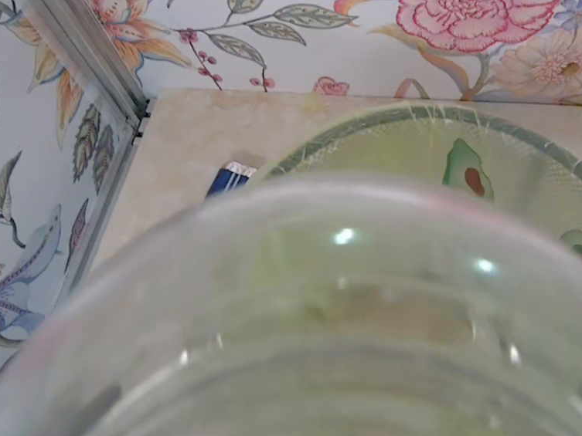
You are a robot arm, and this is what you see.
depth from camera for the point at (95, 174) around 27.9 in
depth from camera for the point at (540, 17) around 18.6 in
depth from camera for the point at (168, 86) around 27.4 in
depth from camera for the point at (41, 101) around 23.6 in
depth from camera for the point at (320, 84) around 24.8 in
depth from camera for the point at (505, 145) around 11.4 in
